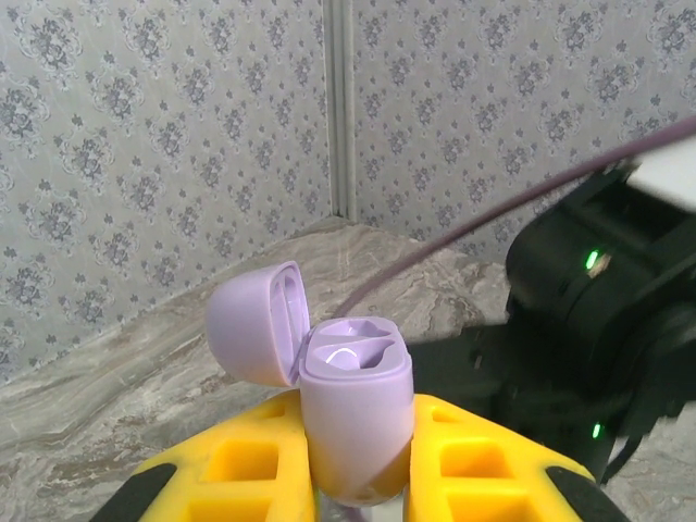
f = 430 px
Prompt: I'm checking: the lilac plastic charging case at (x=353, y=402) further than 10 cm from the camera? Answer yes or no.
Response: no

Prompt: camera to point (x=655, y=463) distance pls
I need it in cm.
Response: 40.3 cm, roughly.

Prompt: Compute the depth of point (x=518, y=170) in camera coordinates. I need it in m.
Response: It's about 0.724 m away.

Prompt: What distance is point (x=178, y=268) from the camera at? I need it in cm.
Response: Around 68.7 cm.

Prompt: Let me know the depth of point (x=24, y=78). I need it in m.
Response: Estimated at 0.464 m.

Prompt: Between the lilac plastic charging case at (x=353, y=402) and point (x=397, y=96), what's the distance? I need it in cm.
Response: The distance is about 81.3 cm.

